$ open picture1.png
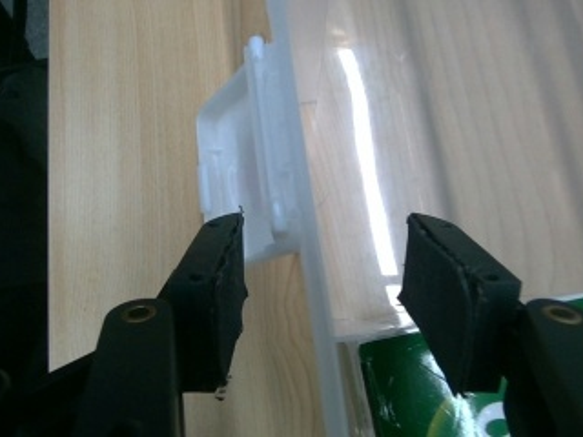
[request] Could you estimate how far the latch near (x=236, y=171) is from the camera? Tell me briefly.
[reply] Estimated at 153 millimetres.
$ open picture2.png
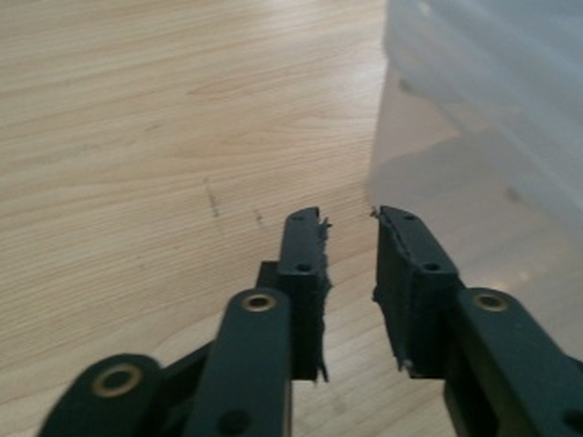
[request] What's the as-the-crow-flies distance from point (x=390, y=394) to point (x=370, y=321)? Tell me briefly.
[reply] ~32 millimetres
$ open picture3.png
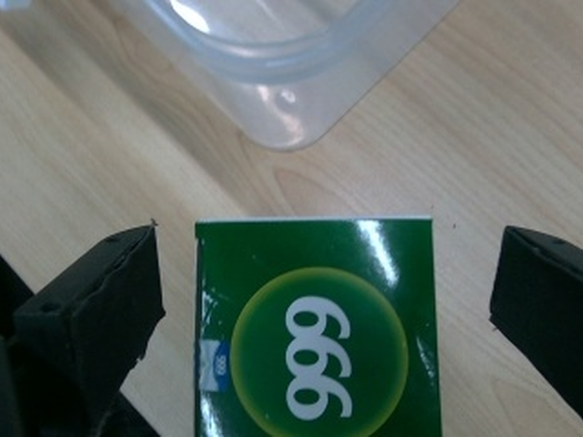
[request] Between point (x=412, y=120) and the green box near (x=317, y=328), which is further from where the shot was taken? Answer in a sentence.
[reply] That would be point (x=412, y=120).
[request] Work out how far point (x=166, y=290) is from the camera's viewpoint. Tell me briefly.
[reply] Depth: 200 millimetres.
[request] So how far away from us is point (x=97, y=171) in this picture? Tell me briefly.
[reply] Somewhere near 208 millimetres.
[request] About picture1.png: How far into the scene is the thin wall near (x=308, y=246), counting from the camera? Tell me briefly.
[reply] Around 109 millimetres.
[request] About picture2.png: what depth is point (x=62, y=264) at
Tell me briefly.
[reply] Maybe 201 millimetres.
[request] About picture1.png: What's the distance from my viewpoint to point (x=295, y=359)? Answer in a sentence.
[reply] Its depth is about 193 millimetres.
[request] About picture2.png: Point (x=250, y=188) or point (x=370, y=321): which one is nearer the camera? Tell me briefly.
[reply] Point (x=370, y=321), it seems.
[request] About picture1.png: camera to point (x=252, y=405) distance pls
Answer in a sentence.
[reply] It's roughly 189 millimetres from the lens.
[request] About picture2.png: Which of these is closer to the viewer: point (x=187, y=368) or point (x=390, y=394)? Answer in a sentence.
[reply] Point (x=187, y=368) is the nearer one.
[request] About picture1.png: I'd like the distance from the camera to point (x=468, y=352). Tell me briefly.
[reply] Approximately 73 millimetres.
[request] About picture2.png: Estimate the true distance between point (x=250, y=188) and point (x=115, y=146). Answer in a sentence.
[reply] That's roughly 90 millimetres.
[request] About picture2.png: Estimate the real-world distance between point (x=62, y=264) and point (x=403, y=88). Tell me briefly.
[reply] roughly 181 millimetres
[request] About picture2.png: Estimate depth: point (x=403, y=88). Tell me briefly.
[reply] Depth: 159 millimetres.
